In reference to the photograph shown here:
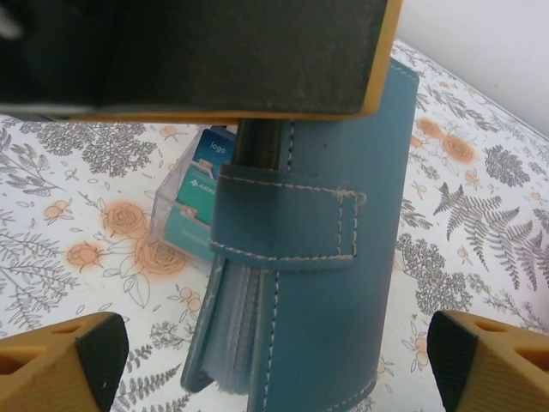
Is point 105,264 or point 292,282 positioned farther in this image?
point 105,264

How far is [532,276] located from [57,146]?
1.463 feet

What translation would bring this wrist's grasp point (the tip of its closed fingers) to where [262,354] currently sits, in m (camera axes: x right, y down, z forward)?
(-0.004, 0.002, -0.013)

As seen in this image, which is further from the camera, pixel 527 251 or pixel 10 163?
pixel 527 251

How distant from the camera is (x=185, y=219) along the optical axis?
239mm

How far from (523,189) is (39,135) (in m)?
0.494

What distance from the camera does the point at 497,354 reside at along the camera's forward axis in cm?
6.7

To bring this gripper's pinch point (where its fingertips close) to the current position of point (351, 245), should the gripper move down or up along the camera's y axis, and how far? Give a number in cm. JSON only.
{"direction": "up", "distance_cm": 2.3}

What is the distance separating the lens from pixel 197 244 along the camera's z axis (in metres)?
0.245

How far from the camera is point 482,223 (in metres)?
0.339

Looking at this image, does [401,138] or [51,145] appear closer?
[401,138]

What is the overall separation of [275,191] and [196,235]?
175 millimetres

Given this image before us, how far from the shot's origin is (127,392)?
8.14 inches

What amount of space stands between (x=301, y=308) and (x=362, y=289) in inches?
0.94

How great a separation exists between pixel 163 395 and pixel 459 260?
0.881 feet

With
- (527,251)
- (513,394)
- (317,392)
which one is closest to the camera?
(513,394)

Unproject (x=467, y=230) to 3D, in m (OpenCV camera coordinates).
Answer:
(0.188, 0.025, 0.330)

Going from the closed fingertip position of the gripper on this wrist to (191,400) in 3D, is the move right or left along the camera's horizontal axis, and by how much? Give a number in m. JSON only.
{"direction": "left", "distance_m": 0.053}

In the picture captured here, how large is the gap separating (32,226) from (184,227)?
4.50 inches

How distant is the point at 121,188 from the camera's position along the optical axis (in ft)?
0.913

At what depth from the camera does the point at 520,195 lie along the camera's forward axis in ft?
1.222

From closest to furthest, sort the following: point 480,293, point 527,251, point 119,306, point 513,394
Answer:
point 513,394, point 119,306, point 480,293, point 527,251

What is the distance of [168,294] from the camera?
242mm

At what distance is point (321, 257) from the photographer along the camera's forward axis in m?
0.086

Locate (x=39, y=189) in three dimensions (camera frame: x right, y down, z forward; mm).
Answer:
(-185, -13, 263)

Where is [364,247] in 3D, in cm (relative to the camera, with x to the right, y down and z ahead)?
(2.6, 1.2, 9.8)

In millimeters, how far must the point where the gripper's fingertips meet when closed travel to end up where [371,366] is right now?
38
